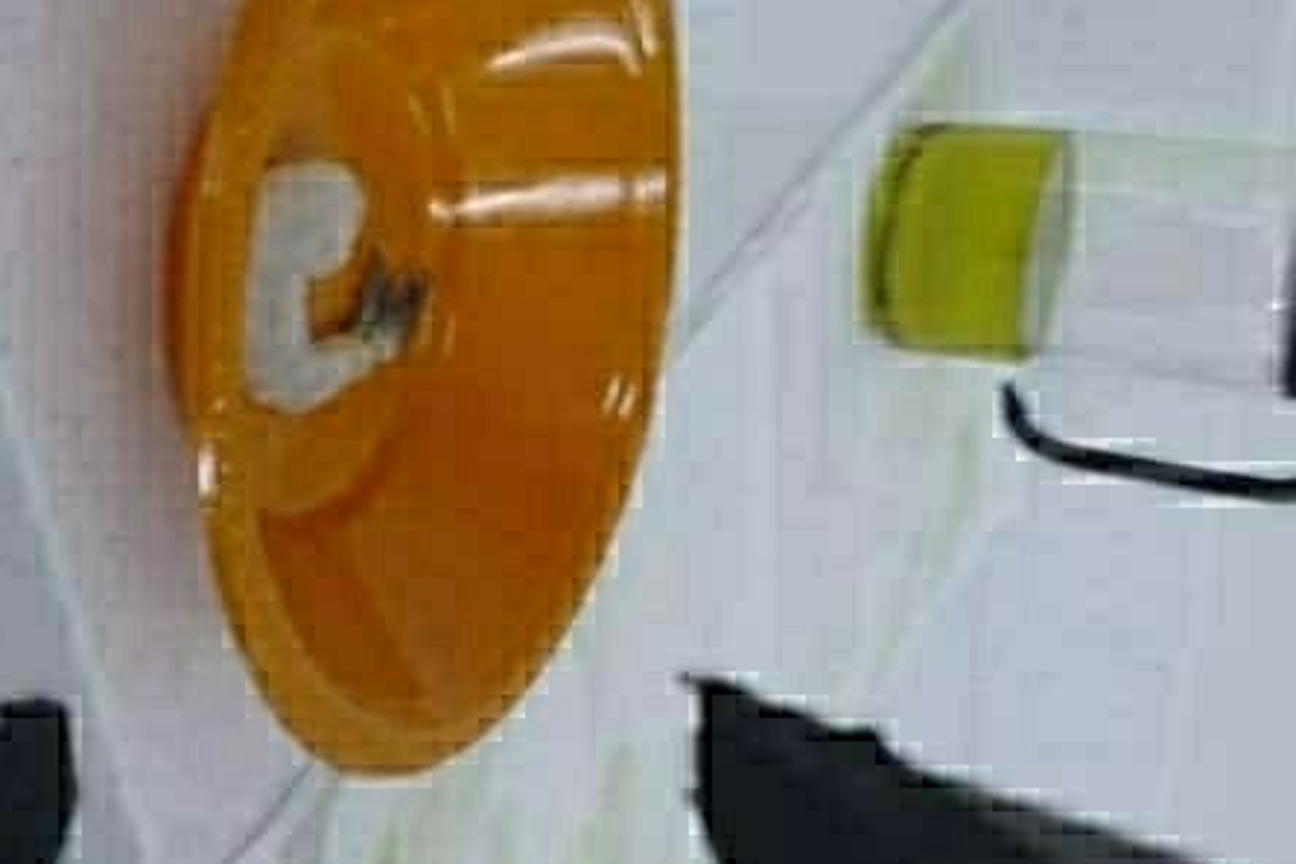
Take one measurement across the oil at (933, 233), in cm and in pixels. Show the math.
True size ~ 6.2 cm
Opposite edges: (868, 226), (1037, 246)
Size in the image = sqrt((1037 - 868)**2 + (246 - 226)**2) = 170 px
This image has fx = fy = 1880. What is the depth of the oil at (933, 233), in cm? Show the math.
Depth = focal length * true size / size in the image = 1880 * 6.2 / 170 = 68.6 cm
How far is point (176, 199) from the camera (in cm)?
32.1
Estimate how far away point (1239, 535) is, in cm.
90.4
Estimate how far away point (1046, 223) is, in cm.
63.0
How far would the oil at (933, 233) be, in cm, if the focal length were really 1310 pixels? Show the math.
Depth = focal length * true size / size in the image = 1310 * 6.2 / 170 = 47.8 cm
